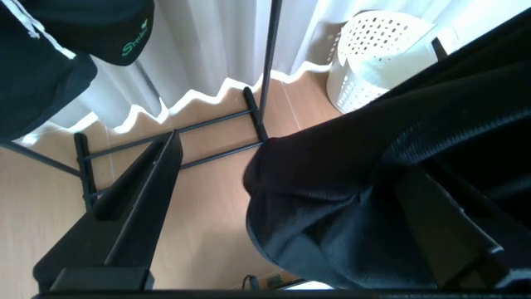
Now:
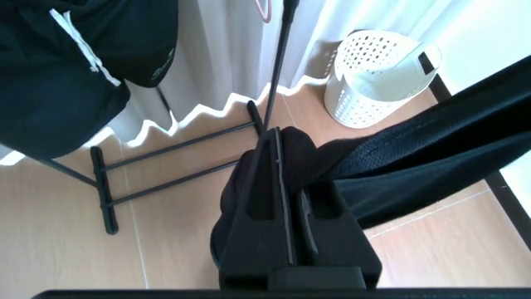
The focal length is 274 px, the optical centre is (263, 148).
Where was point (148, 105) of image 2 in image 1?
[134, 89]
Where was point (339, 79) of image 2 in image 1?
[342, 64]
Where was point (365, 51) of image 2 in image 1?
[372, 35]
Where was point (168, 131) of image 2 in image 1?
[157, 118]
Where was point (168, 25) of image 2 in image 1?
out of view
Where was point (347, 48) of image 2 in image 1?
[352, 31]
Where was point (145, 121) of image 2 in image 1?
[133, 107]
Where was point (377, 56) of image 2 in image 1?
[385, 41]
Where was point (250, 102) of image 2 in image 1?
[247, 89]
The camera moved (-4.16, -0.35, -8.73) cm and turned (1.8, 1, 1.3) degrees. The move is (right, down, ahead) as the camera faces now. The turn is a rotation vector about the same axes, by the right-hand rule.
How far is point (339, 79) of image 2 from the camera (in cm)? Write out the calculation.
Same point in image 1: (342, 64)
Lens distortion: small
Without the rotation = (342, 64) rotated by (-1.8, -1, -1.3) degrees = (334, 72)
Disparity in y = 72 - 79 = -7 px, too small to triangulate
Depth by eye ~ 111.7 cm
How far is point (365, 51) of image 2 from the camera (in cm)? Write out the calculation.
Same point in image 1: (372, 35)
Lens distortion: small
Without the rotation = (372, 35) rotated by (-1.8, -1, -1.3) degrees = (363, 43)
Disparity in y = 43 - 51 = -8 px, too small to triangulate
Depth by eye ~ 130.7 cm
